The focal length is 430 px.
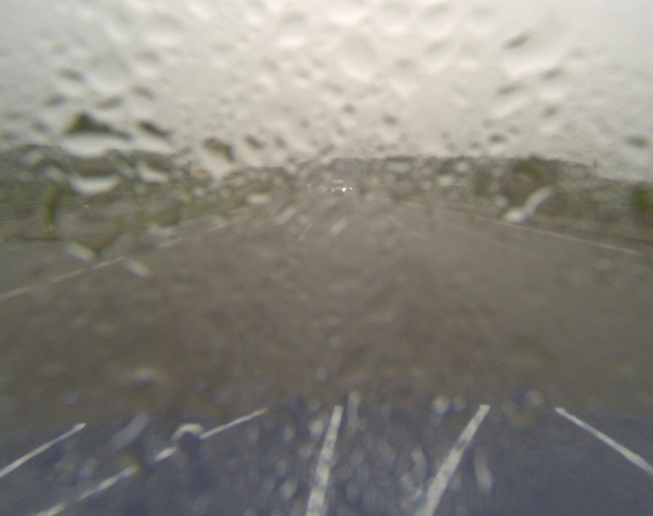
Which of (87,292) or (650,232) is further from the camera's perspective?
(650,232)

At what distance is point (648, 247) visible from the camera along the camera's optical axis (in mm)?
9734

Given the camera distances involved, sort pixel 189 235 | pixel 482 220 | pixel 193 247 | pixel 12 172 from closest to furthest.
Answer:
pixel 193 247
pixel 189 235
pixel 482 220
pixel 12 172

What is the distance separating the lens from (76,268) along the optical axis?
10011 millimetres

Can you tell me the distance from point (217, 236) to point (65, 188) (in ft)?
108

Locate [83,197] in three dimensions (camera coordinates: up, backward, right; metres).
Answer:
(5.87, -40.65, -22.65)

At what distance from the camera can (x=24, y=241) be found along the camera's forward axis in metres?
14.7

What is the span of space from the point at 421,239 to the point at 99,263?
8.45 m

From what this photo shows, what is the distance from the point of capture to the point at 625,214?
10.8 metres

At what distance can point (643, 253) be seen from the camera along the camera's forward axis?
9429mm

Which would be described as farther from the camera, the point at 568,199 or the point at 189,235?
the point at 189,235

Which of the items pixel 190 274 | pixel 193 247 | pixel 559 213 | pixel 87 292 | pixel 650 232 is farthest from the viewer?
pixel 559 213

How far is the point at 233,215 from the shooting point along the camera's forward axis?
26.7m

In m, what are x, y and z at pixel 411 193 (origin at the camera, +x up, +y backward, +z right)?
(6.50, -42.40, 8.57)

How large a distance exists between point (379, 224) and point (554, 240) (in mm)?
7303

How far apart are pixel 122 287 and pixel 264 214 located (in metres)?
19.1

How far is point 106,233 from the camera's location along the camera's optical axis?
638 inches

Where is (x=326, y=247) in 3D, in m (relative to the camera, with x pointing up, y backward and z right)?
(0.34, -11.76, 0.01)

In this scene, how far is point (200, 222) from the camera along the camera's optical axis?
870 inches

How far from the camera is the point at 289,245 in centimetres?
1253

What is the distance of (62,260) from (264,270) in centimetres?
594

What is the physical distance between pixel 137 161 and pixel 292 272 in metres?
75.0
